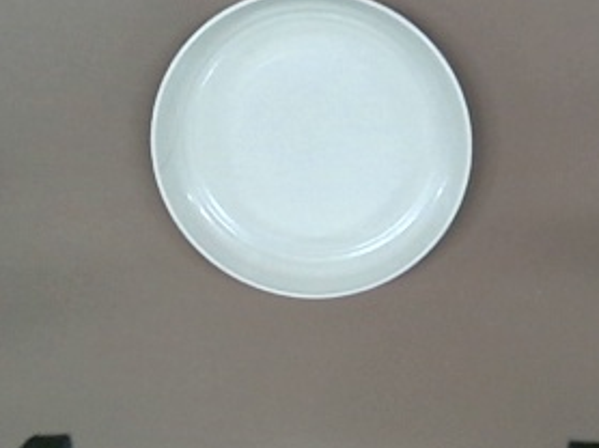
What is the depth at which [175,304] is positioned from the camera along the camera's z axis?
1.923 feet

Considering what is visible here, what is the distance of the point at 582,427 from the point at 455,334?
116 millimetres

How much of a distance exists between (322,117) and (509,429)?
0.259 meters

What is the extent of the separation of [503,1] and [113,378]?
14.59 inches

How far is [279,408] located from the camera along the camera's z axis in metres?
0.604

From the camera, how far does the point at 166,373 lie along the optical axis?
605 millimetres

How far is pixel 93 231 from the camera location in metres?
0.574

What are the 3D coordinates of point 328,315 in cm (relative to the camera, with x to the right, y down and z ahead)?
(2.1, 6.1, 57.6)

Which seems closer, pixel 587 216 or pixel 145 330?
pixel 587 216

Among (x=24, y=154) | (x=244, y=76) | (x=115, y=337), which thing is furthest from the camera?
(x=115, y=337)

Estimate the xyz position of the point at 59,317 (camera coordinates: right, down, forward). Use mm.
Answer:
(-164, 63, 599)

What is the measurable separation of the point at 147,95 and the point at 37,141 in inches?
3.16

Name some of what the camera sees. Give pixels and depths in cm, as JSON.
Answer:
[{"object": "beige plate", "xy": [313, 141], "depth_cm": 53.2}]

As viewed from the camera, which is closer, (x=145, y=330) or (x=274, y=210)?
(x=274, y=210)

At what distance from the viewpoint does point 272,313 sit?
58.0 cm

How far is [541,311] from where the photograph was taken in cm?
55.7

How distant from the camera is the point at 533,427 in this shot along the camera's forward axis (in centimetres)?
58.7

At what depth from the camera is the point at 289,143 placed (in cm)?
53.5
